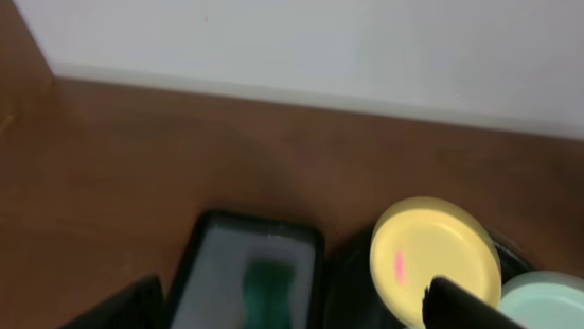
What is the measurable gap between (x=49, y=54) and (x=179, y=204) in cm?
44.8

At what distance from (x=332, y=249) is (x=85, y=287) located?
346 millimetres

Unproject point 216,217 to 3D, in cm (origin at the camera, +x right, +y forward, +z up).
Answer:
(-11.4, 52.2, -8.0)

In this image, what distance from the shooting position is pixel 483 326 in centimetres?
6.6

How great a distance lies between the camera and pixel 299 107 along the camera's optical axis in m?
0.715

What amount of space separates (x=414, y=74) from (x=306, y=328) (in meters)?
0.485

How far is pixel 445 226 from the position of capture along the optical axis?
530mm

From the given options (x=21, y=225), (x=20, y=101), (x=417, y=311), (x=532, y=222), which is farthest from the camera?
(x=20, y=101)

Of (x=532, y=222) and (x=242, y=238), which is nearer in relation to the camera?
(x=242, y=238)

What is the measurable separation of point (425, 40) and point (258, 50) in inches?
11.75

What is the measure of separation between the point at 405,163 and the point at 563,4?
344 mm

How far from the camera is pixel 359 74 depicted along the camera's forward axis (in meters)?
0.662

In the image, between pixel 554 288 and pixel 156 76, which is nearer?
pixel 554 288

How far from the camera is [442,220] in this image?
532mm

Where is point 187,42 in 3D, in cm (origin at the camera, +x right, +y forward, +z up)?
(-19.6, 64.7, 22.6)

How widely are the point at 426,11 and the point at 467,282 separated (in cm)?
42.5

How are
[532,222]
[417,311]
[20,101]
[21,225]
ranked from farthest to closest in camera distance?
[20,101], [532,222], [21,225], [417,311]

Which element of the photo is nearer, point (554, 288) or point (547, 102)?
point (554, 288)

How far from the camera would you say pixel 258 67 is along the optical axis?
67.3 centimetres

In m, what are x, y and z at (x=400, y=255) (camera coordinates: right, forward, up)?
(0.160, 0.503, -0.134)

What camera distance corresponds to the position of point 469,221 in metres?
0.532

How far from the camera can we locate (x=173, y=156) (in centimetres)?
61.2

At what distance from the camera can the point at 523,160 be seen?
65.7 cm
